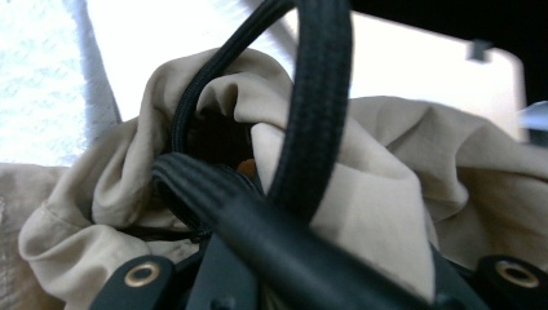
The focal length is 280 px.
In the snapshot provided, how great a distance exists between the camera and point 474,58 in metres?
0.34

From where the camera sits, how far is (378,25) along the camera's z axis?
1.235 feet

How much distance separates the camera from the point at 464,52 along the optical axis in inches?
13.66

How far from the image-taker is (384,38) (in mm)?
356

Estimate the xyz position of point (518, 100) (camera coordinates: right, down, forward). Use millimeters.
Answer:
(261, -59, 297)

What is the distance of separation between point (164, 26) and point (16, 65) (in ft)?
0.51

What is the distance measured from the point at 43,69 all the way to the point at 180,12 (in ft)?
0.55

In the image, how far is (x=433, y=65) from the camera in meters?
0.33

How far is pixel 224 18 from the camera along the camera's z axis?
0.36 m

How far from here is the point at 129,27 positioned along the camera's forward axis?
0.33 m

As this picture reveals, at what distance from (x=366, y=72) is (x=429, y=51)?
0.10m

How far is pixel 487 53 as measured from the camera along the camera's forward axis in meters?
0.35

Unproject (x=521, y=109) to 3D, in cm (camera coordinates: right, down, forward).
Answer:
(25.7, -4.8, 28.8)
